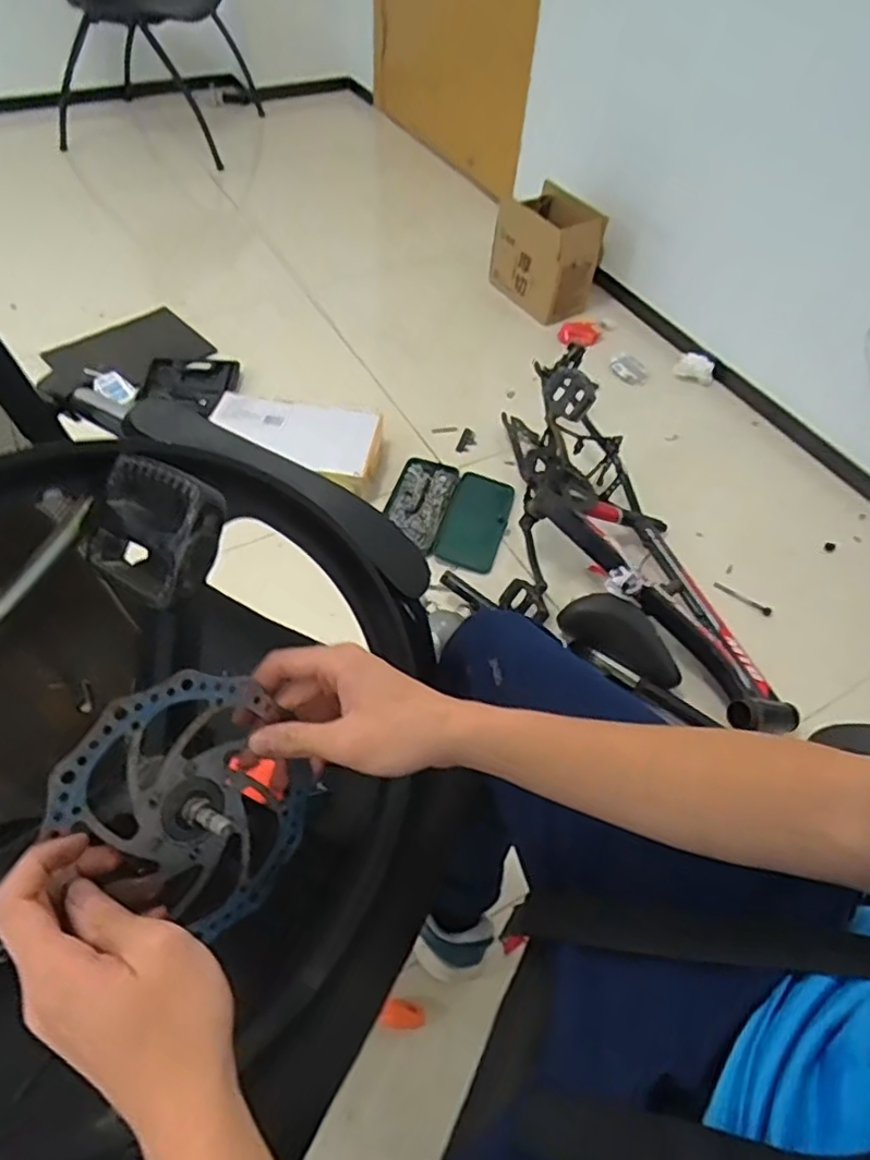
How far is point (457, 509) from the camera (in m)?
1.40
